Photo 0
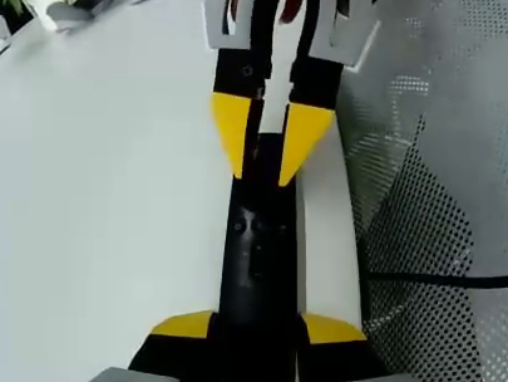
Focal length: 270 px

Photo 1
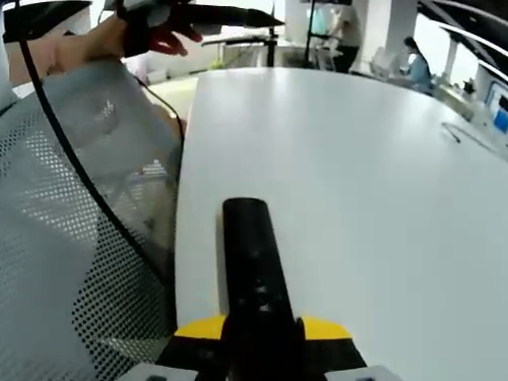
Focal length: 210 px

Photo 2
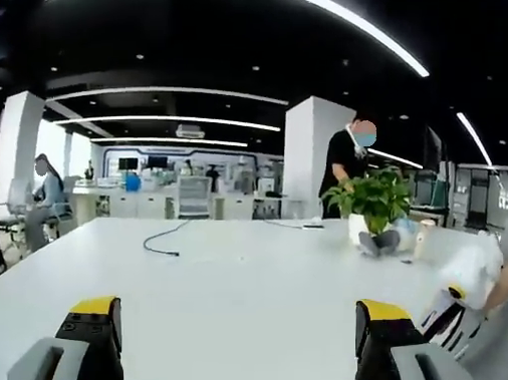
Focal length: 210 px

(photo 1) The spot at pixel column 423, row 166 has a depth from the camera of 10in.
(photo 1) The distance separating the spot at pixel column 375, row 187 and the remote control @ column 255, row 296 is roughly 7in.
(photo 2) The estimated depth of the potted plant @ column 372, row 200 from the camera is 28in.
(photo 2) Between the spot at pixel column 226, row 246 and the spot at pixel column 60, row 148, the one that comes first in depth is the spot at pixel column 226, row 246.
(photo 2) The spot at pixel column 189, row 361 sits 8in from the camera.
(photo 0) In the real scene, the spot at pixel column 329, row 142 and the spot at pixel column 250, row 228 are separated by 4in, point to point.
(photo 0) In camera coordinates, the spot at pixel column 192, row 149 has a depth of 7in.
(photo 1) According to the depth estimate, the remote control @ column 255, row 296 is 4in from the camera.
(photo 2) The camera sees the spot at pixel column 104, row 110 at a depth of 153in.
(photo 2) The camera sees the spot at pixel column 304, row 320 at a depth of 12in.
